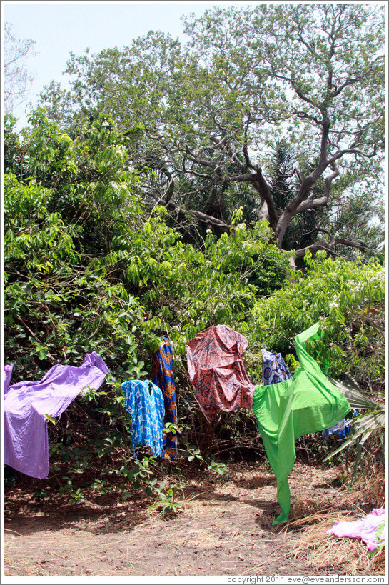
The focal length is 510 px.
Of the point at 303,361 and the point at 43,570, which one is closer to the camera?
the point at 43,570

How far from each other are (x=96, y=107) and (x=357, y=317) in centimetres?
1003

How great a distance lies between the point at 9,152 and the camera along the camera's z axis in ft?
18.0

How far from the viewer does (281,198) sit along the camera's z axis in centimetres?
1434

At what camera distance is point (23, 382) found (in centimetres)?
397

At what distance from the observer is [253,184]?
13312 millimetres

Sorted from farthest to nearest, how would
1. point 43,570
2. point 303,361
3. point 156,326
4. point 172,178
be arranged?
point 172,178
point 156,326
point 303,361
point 43,570

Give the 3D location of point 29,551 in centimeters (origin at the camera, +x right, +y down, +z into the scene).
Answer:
(-111, 175, 347)

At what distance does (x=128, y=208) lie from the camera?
532 cm

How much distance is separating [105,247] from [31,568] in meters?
3.19

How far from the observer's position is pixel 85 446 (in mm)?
4562

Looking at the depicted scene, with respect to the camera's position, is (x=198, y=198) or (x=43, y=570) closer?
(x=43, y=570)

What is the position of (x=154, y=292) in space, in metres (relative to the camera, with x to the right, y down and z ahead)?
(-0.41, 0.00, 5.24)

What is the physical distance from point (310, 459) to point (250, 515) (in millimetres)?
2137

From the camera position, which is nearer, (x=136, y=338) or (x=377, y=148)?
(x=136, y=338)

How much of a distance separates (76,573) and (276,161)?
12447 millimetres

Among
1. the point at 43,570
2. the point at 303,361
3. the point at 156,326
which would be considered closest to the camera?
the point at 43,570

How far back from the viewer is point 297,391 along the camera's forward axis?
13.0 feet

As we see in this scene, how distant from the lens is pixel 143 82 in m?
11.6

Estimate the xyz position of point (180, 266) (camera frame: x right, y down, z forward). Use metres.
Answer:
(-0.15, -0.27, 5.37)

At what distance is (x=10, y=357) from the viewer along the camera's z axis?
4625 millimetres

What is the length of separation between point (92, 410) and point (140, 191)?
3296mm

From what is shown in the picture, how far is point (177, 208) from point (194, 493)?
3.45 metres
